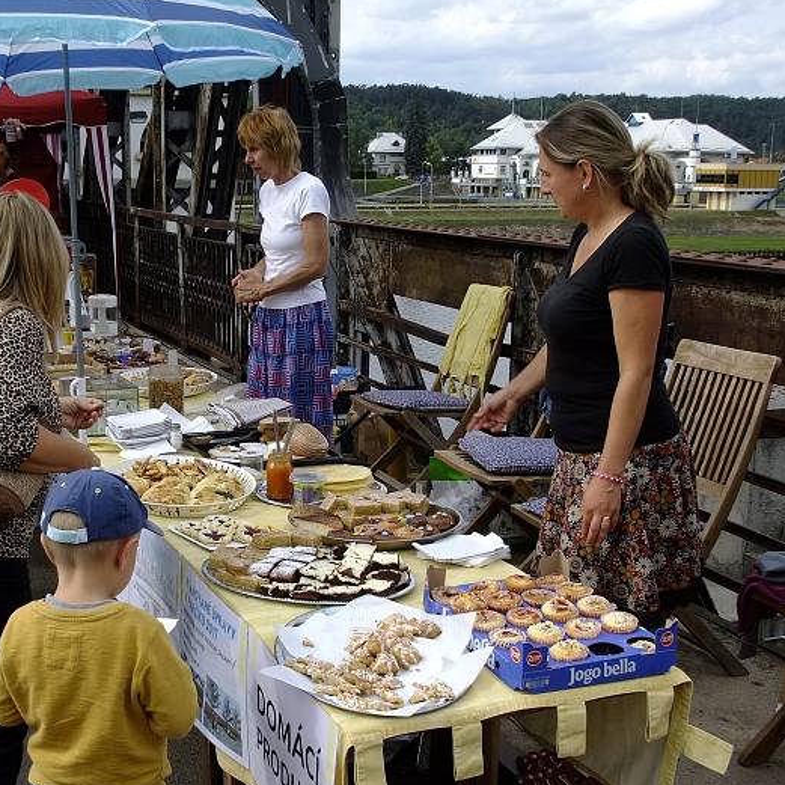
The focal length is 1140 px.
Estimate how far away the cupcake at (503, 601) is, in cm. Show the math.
Edge pixels: (487, 598), (519, 605)
Actual size ≈ 7.5 cm
Apparent size = √((519 - 487)² + (605 - 598)²) = 33 px
Distance = focal length × actual size / apparent size = 1140 × 7.5 / 33 = 259.1 cm
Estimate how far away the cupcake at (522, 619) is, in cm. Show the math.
Edge pixels: (506, 618), (542, 618)
Actual size ≈ 7.9 cm
Apparent size = 542 - 506 = 36 px
Distance = focal length × actual size / apparent size = 1140 × 7.9 / 36 = 250.2 cm
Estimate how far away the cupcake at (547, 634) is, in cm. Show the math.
Edge pixels: (526, 634), (563, 634)
Actual size ≈ 8.0 cm
Apparent size = 563 - 526 = 37 px
Distance = focal length × actual size / apparent size = 1140 × 8.0 / 37 = 246.5 cm
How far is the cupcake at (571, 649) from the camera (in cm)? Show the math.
Edge pixels: (548, 654), (588, 648)
Actual size ≈ 8.5 cm
Apparent size = √((588 - 548)² + (654 - 648)²) = 40 px
Distance = focal length × actual size / apparent size = 1140 × 8.5 / 40 = 242.2 cm
